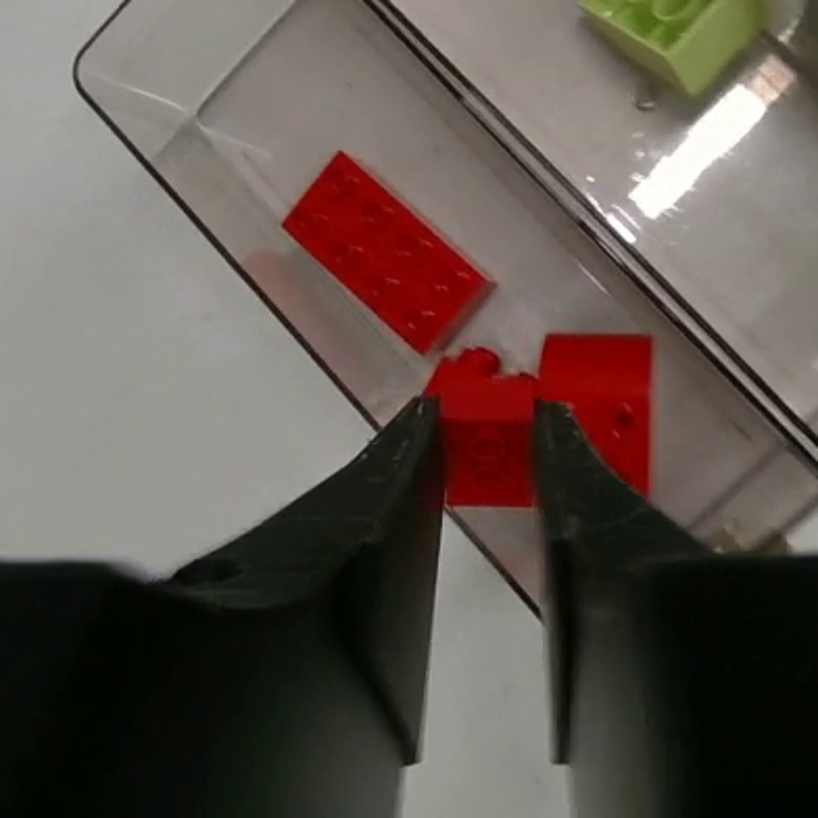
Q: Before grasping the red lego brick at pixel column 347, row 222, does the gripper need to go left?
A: yes
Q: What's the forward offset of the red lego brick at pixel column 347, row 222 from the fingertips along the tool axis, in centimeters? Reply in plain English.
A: The axial distance from the jaws to the red lego brick at pixel column 347, row 222 is 10.6 centimeters.
